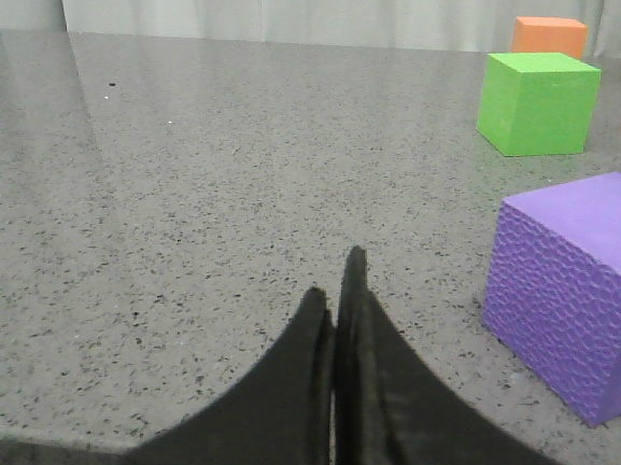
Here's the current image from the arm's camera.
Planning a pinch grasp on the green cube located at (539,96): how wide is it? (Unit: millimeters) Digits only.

80

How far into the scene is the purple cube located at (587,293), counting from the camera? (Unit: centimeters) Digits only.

16.9

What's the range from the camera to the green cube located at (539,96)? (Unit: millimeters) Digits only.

369

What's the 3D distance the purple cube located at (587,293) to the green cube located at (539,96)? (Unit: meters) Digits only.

0.233

